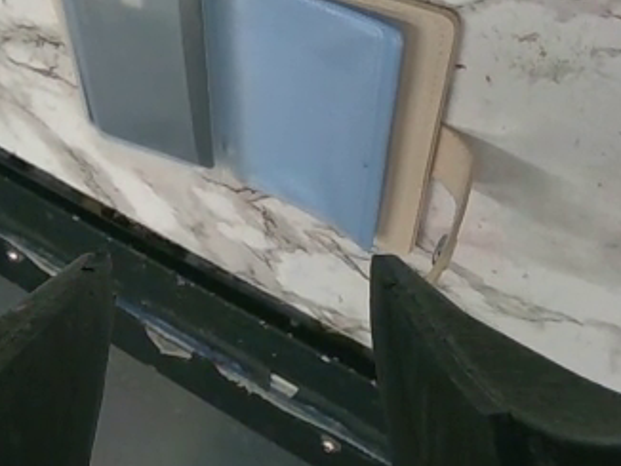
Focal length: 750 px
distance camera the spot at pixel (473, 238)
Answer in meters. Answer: About 0.265 meters.
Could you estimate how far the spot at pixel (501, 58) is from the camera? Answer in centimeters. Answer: Roughly 20.8 centimeters from the viewpoint.
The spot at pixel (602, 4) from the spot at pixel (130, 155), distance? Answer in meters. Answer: 0.224 meters
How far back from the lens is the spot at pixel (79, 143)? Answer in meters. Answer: Somewhere near 0.360 meters.
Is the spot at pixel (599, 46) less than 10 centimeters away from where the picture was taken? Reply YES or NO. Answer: NO
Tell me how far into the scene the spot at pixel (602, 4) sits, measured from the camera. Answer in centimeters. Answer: About 18.3 centimeters.
